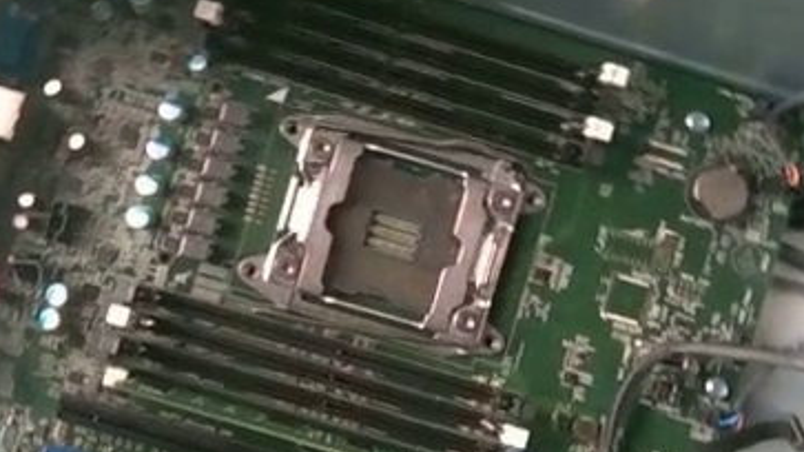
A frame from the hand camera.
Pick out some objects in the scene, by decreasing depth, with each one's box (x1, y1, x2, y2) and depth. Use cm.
1. black memory slot: [208, 35, 583, 162], 33.0 cm
2. silver CPU socket: [237, 117, 545, 352], 32.9 cm
3. black memory slot: [133, 286, 520, 421], 32.6 cm
4. black memory slot: [148, 315, 485, 430], 32.6 cm

